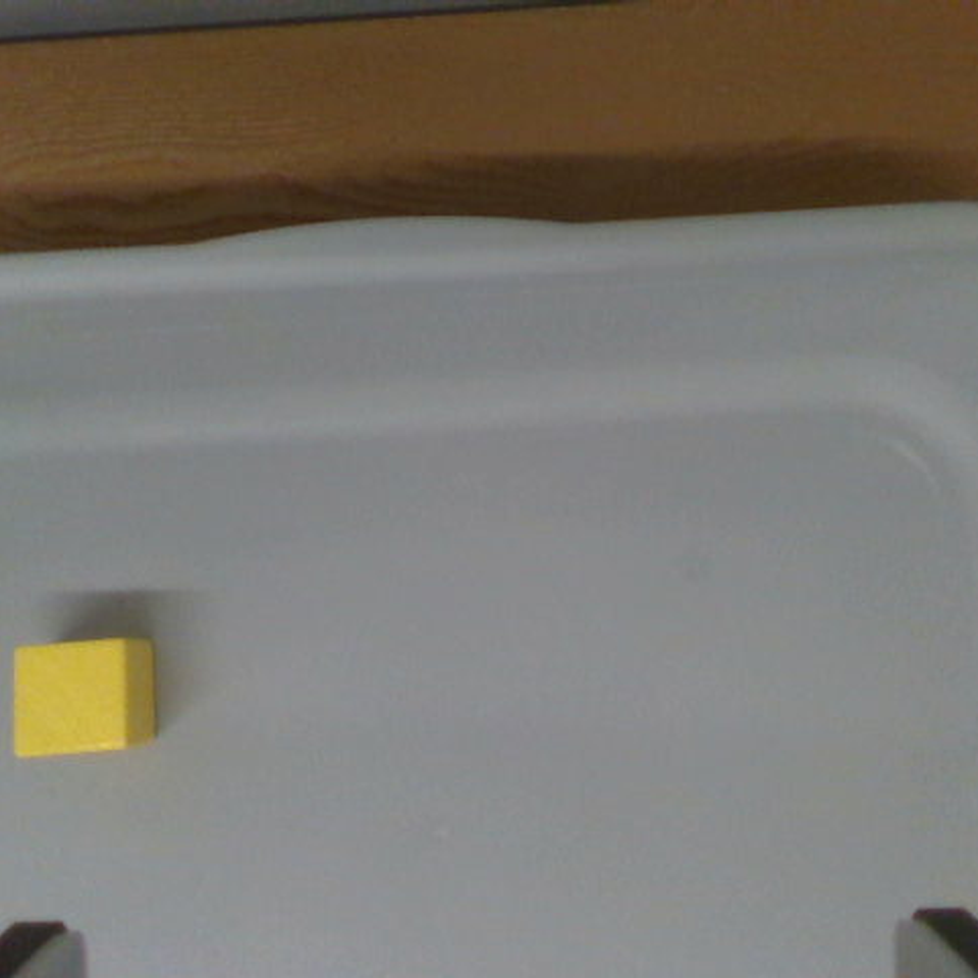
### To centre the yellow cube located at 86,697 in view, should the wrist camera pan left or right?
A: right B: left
B

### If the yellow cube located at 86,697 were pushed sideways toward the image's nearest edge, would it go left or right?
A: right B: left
B

